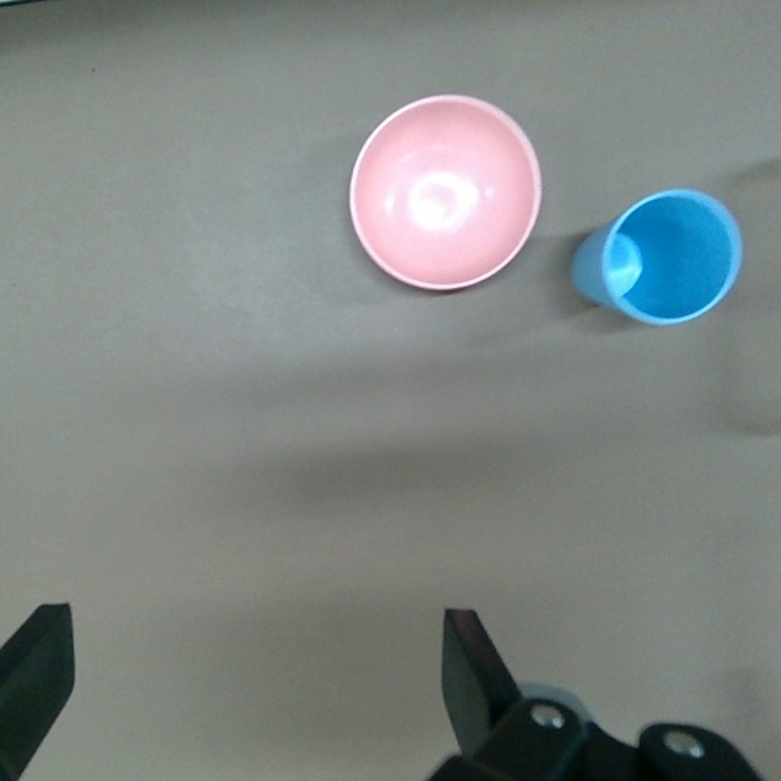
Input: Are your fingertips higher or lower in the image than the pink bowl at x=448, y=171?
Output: Lower.
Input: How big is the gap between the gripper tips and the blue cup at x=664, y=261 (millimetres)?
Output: Around 442 millimetres.
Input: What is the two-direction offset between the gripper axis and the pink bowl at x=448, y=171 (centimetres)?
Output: Right 12.6 centimetres, up 19.3 centimetres.
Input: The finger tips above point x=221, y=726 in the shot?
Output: Yes.
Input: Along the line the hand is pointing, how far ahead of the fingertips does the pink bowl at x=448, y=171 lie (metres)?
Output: Around 0.349 metres.
